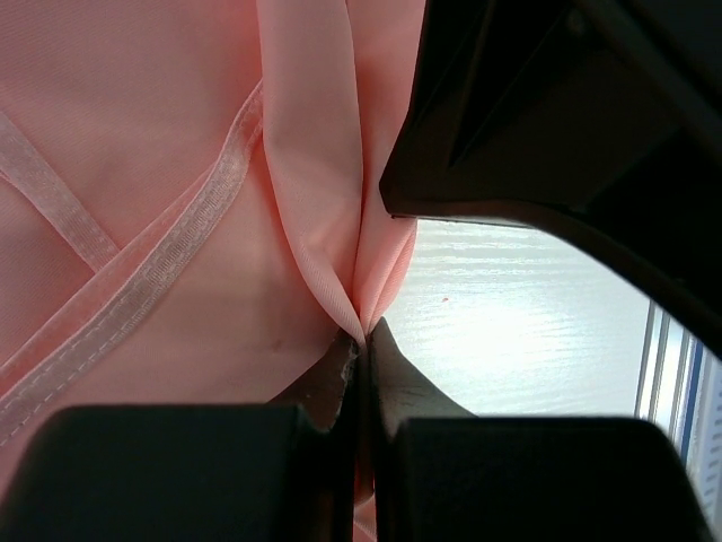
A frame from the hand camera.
Can you measure pixel x=533, y=331 to pixel x=172, y=129? (Unit: cm) A rough figure will do. Return JSON.

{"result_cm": 17}

How far apart, point to point, are pixel x=205, y=321 and pixel x=424, y=394? (Unit: cm) A rough figure will do. Return JSON.

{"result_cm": 7}

is pixel x=424, y=394 behind pixel x=172, y=129 depth-wise
Return JSON.

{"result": false}

Is the gap between the camera and pixel x=205, y=321 smaller than 6 centimetres? Return JSON.

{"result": false}

